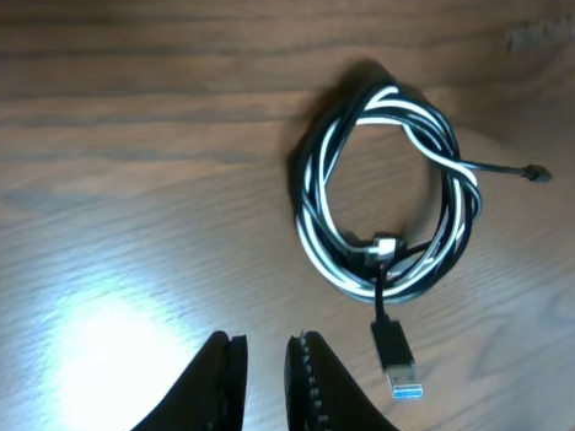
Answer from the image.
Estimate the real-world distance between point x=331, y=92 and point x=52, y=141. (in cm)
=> 13.9 centimetres
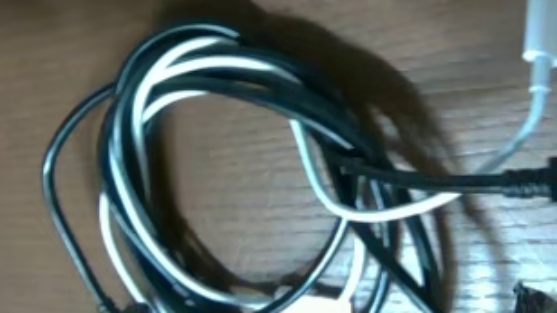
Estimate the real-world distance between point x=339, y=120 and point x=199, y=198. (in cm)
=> 7.1 centimetres
